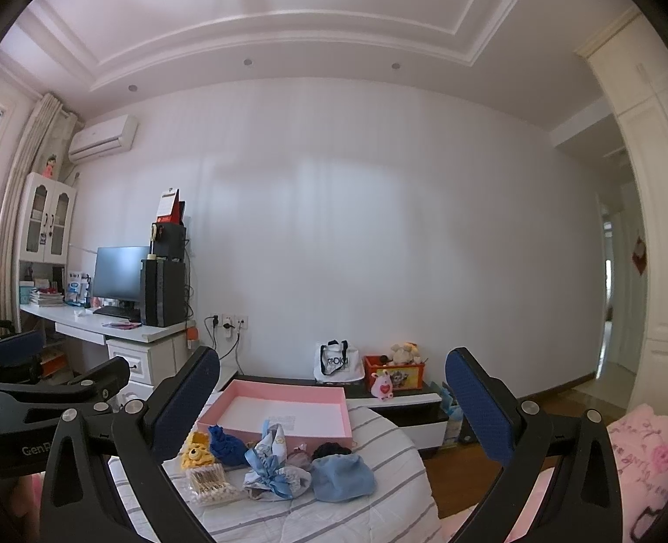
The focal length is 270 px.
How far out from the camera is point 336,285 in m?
1.642

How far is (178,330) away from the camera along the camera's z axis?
1.363 meters

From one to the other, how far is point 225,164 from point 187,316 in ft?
3.448

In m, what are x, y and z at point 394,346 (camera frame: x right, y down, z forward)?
(0.366, 0.456, 1.574)

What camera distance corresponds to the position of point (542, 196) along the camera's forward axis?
1.800 m

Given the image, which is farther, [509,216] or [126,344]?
[509,216]

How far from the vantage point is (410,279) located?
1677 millimetres

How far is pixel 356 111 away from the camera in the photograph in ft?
5.668

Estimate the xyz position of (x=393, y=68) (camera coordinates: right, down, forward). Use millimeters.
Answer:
(464, -1574, 1625)

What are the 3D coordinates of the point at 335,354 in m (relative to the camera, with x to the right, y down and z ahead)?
(0.012, 0.474, 1.497)

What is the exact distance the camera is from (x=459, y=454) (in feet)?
4.010

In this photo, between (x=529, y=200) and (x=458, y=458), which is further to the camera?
(x=529, y=200)

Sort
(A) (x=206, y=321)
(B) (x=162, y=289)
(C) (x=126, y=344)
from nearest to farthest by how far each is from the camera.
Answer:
(C) (x=126, y=344) < (B) (x=162, y=289) < (A) (x=206, y=321)

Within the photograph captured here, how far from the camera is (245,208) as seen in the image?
1.630 metres

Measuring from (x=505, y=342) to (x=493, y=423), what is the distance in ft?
6.959

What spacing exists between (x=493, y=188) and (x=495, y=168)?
195mm

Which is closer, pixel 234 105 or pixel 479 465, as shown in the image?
pixel 479 465

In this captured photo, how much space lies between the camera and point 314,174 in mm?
1674

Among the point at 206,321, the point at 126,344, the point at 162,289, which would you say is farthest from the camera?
the point at 206,321

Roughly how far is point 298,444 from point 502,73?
257.6cm

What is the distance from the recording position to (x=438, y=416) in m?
1.284

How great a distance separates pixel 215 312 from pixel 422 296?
1.327 metres

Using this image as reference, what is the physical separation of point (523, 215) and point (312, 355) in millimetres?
1947
